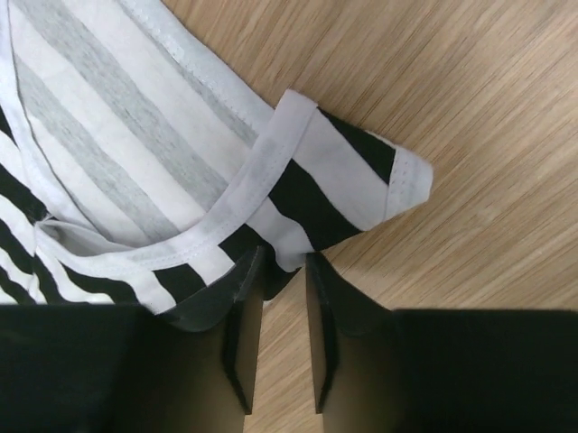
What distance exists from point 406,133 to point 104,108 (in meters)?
0.133

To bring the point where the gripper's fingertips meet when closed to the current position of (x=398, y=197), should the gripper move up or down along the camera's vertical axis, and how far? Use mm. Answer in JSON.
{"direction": "up", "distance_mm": 25}

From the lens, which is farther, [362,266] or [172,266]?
[172,266]

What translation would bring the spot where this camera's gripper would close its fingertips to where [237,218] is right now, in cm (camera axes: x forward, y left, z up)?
(0.4, 2.0, 1.7)

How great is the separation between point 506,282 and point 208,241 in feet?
0.406

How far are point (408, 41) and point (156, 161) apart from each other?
0.376 feet

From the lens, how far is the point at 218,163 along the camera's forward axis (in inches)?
5.88

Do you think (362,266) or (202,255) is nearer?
(362,266)

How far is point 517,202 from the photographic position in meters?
0.119

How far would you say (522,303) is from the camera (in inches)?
5.12

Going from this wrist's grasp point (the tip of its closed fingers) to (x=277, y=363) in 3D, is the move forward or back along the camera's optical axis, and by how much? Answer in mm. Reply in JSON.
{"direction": "forward", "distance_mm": 29}

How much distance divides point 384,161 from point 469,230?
40 mm

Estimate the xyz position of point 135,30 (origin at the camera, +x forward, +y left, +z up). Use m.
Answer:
(0.142, 0.062, 0.075)

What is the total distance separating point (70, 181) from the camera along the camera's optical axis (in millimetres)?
184

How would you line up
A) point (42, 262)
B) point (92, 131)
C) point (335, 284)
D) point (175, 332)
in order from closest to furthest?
point (175, 332)
point (335, 284)
point (92, 131)
point (42, 262)

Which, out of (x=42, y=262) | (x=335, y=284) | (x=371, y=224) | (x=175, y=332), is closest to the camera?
(x=175, y=332)

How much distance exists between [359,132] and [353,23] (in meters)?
0.035

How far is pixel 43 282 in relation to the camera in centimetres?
20.6

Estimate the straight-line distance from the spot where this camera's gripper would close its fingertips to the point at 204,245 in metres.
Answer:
0.041

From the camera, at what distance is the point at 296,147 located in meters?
0.133

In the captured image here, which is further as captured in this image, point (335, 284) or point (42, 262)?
point (42, 262)

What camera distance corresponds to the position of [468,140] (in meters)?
0.117

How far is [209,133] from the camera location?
146 millimetres

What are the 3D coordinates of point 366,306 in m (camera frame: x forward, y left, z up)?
(0.079, -0.017, -0.020)

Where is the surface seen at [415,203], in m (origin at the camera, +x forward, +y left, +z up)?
(0.127, -0.045, 0.005)

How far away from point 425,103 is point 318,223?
5.8cm

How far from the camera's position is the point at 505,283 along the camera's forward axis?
130 mm
